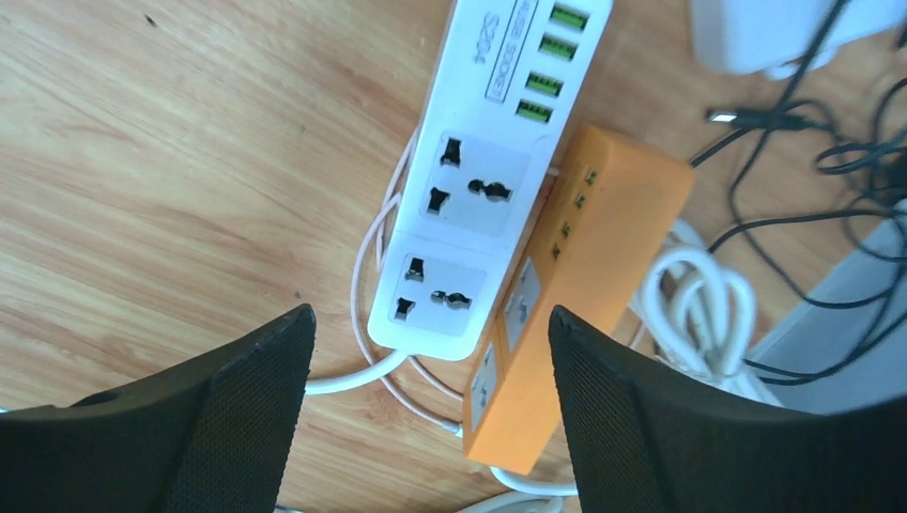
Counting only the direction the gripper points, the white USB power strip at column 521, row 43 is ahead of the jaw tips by 0.070 m.
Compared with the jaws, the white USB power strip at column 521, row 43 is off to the right.
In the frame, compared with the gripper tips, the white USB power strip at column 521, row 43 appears higher.
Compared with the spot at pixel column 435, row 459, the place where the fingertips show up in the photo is higher.
